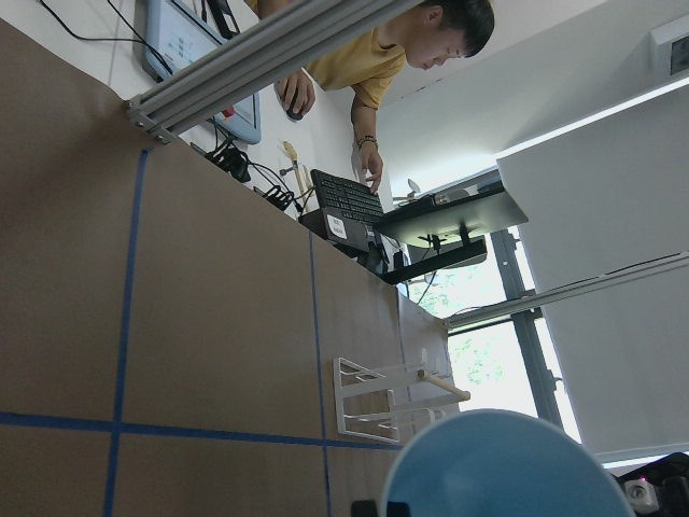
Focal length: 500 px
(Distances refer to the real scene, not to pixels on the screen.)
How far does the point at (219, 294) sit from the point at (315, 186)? 26.1in
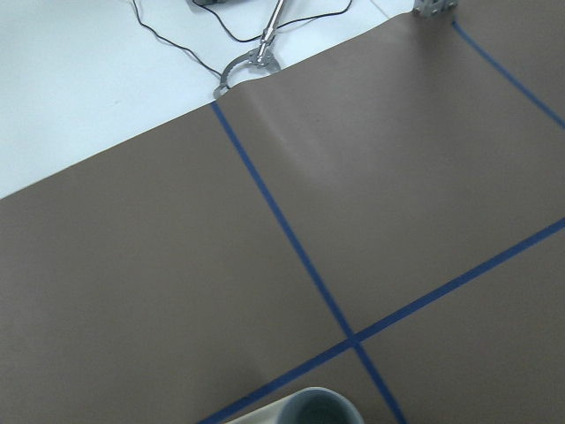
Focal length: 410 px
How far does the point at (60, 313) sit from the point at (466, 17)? 28.7in
